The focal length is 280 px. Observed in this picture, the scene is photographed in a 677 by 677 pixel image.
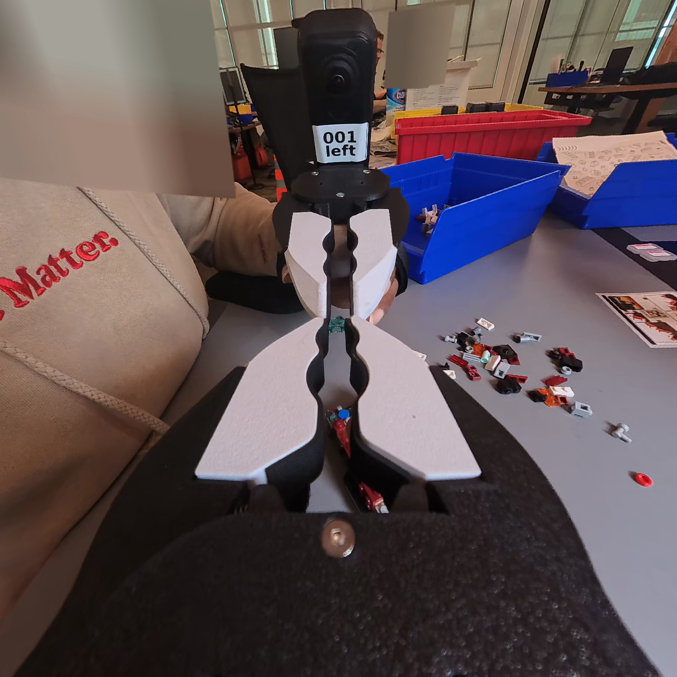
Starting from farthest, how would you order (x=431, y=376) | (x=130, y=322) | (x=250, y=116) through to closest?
(x=250, y=116)
(x=130, y=322)
(x=431, y=376)

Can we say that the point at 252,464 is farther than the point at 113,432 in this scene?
No

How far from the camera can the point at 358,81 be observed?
6.71 inches

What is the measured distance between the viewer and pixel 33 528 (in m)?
0.169

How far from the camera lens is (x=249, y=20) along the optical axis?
4711 mm

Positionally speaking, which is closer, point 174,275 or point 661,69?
point 174,275

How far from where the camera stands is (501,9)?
178.15 inches

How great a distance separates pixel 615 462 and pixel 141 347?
0.368m

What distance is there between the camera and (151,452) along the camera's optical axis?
6.8 cm

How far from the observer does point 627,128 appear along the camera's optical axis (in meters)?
2.404

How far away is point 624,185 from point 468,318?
374mm

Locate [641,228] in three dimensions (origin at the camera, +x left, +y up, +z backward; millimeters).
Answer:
(-513, 186, -480)

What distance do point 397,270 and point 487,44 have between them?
23.363 ft

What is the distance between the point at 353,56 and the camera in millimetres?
159

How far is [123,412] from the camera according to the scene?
204mm

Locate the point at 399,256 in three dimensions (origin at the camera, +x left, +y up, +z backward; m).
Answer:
(-0.051, 0.069, -0.238)

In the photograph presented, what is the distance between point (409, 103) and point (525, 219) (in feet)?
3.475
